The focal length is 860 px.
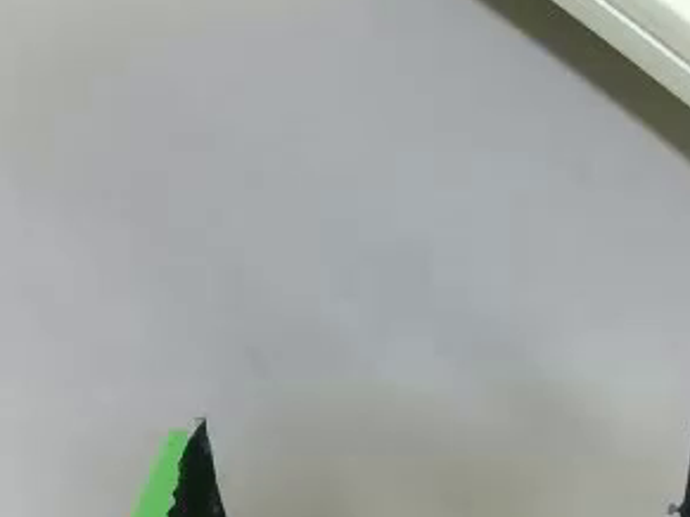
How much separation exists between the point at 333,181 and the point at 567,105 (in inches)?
3.07

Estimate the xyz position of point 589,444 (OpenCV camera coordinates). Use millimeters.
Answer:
(74, 58, 252)

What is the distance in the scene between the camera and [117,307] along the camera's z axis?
9.95 inches

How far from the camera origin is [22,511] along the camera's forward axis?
0.807 feet

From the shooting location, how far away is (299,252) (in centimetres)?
25.6

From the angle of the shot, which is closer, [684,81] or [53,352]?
[684,81]

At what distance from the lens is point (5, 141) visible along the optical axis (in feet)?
0.84

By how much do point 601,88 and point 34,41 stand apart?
0.602ft

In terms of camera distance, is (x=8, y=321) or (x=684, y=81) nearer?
(x=684, y=81)

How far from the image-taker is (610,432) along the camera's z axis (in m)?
0.25

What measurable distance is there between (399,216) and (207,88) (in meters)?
0.07

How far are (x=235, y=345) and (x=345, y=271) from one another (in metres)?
0.04

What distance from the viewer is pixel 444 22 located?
0.865 ft

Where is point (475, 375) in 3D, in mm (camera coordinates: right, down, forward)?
(38, 35, 253)

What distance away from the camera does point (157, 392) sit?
25.1 cm

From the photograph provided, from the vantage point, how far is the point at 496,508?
250 millimetres

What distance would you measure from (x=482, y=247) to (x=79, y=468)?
0.458ft

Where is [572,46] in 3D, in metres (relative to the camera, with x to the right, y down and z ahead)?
(0.073, -0.068, 0.264)

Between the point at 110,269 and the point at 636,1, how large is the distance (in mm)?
168

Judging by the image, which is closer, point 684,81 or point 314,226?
point 684,81

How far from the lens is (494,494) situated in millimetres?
250
